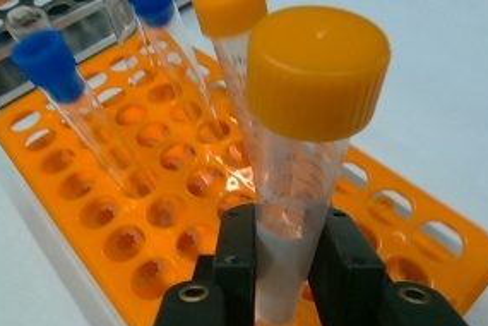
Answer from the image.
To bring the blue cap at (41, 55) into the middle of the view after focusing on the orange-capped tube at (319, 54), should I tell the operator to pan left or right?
Left.
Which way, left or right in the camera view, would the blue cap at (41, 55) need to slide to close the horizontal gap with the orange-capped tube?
Right.
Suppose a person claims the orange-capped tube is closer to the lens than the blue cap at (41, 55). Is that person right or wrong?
Right.
